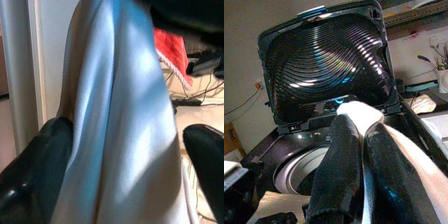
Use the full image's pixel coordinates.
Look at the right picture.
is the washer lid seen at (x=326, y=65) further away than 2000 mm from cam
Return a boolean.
False
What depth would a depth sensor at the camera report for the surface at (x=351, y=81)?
The camera is 720 mm from the surface at (x=351, y=81).
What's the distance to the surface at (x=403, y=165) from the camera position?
Its depth is about 63 mm.
